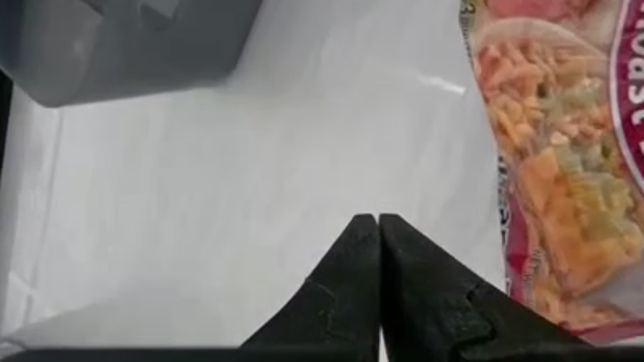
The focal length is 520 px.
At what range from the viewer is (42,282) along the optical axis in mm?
339

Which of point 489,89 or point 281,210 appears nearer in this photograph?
point 489,89

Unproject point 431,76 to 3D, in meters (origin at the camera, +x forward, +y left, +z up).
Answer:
(0.197, -0.042, 0.040)

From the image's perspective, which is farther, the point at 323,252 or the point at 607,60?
the point at 323,252

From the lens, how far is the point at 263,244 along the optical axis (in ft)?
0.806

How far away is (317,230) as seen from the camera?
0.755 ft

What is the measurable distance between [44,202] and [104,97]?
0.177 metres

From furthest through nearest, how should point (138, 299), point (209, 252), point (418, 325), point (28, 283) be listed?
point (28, 283), point (138, 299), point (209, 252), point (418, 325)

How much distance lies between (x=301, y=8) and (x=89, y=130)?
0.510 ft

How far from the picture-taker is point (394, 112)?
206 mm

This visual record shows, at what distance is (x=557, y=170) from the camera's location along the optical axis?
0.148 metres

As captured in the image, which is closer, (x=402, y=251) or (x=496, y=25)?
(x=402, y=251)

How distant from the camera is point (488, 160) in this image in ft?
0.621

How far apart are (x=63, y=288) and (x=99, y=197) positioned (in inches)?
2.74

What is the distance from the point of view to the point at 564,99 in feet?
0.474

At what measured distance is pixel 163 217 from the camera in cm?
27.8

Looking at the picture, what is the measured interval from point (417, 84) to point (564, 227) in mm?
78

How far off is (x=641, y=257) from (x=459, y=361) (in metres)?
0.111

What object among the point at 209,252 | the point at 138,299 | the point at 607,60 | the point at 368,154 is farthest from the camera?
the point at 138,299

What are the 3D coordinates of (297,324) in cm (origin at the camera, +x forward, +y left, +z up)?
(6.4, 0.3, -1.7)

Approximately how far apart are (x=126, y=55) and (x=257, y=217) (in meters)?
0.097

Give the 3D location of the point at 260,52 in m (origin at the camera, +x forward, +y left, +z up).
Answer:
(0.235, 0.028, 0.058)

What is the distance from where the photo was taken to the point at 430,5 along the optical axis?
19.4 cm
